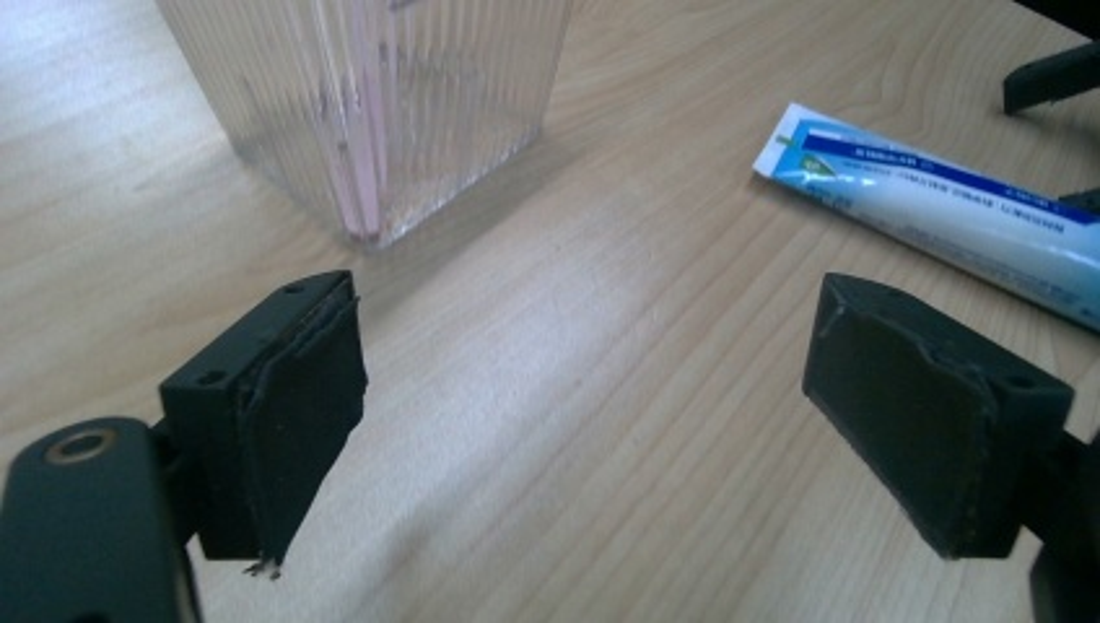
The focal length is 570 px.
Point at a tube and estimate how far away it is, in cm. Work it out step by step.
Pixel: (945, 206)
Endpoints: (923, 253), (961, 170)
Apparent size = √((961 - 923)² + (253 - 170)²) = 91 px
Real size ≈ 3.6 cm
Depth = focal length × real size / apparent size = 570 × 3.6 / 91 = 22.5 cm
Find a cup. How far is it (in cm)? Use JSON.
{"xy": [374, 105], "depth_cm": 15.3}
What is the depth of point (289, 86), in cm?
14.8
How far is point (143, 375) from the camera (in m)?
0.164
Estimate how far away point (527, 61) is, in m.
0.195
